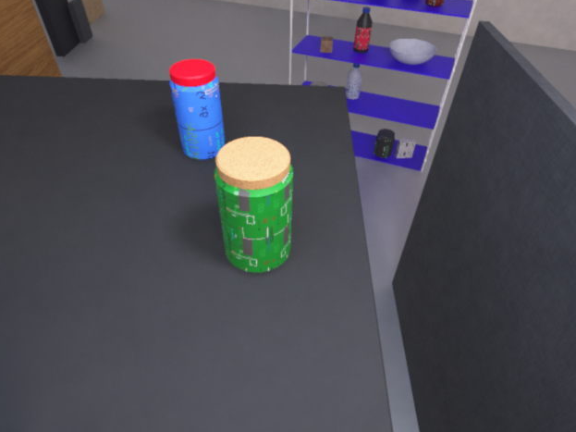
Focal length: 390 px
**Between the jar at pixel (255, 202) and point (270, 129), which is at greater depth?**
point (270, 129)

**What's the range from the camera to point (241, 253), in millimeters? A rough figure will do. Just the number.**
454

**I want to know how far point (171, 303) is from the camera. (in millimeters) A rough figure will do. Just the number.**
447

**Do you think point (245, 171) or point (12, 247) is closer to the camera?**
point (245, 171)

